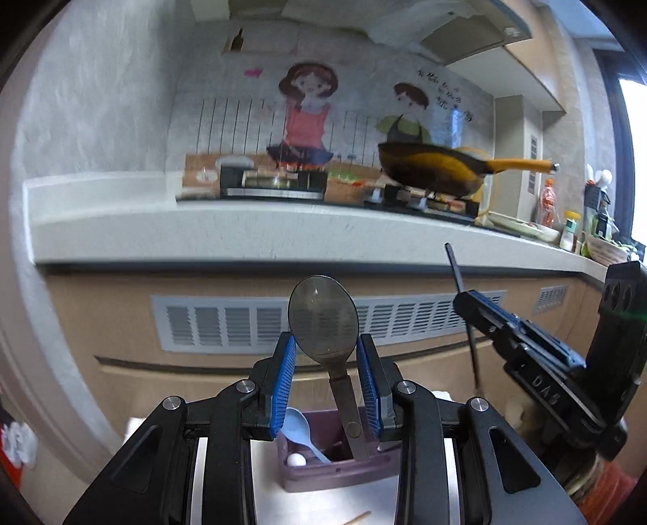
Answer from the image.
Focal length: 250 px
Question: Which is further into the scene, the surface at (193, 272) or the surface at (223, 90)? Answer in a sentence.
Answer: The surface at (223, 90) is the farther one.

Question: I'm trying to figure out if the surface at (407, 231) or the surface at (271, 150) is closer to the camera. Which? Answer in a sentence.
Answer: The surface at (407, 231) is nearer.

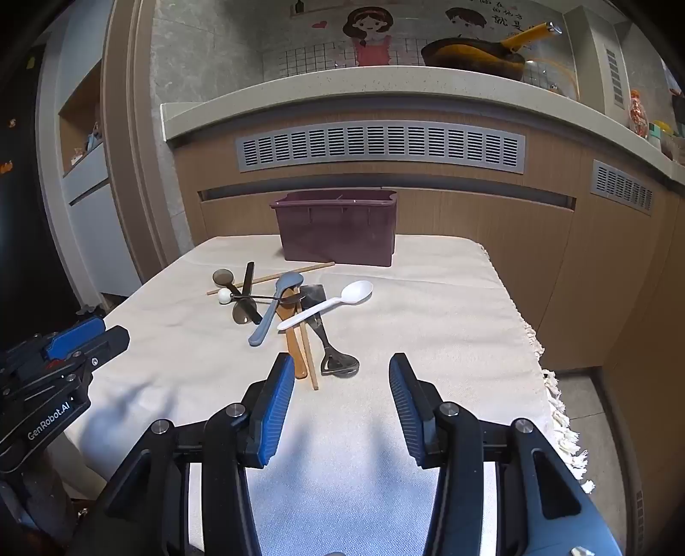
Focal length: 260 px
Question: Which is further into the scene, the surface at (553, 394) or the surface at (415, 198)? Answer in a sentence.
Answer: The surface at (415, 198) is the farther one.

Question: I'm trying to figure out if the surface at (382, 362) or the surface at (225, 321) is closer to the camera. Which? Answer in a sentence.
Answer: The surface at (382, 362) is nearer.

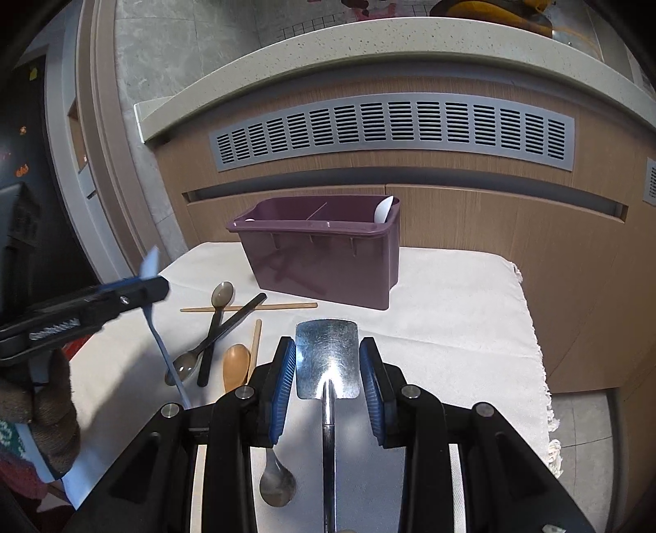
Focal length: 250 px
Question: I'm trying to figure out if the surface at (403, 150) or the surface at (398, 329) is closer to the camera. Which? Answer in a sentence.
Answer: The surface at (398, 329) is nearer.

